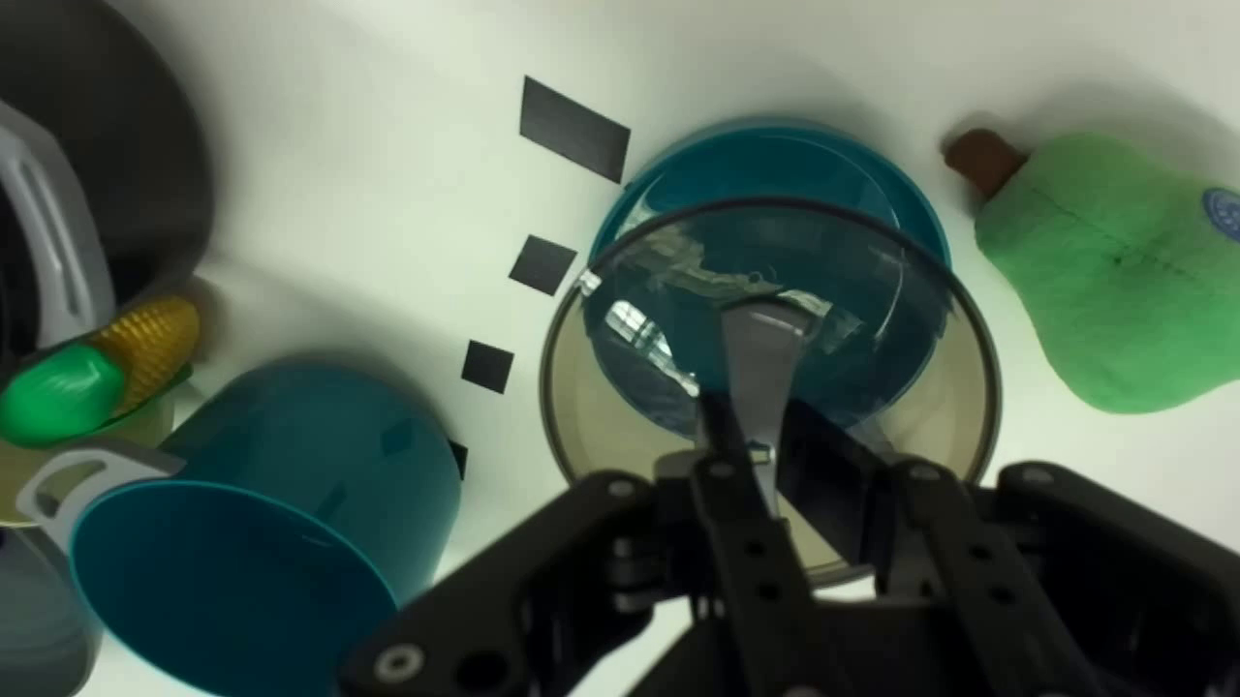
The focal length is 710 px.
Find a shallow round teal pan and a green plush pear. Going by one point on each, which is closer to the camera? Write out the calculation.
Shallow round teal pan: pixel (798, 166), depth ≈ 21.2 cm
Green plush pear: pixel (1114, 280), depth ≈ 18.7 cm
Compare the depths: 18.7 < 21.2
Answer: green plush pear
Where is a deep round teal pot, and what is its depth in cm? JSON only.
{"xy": [363, 444], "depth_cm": 25.4}
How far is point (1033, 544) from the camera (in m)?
0.110
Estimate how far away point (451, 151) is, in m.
0.236
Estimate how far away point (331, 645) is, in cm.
29.4
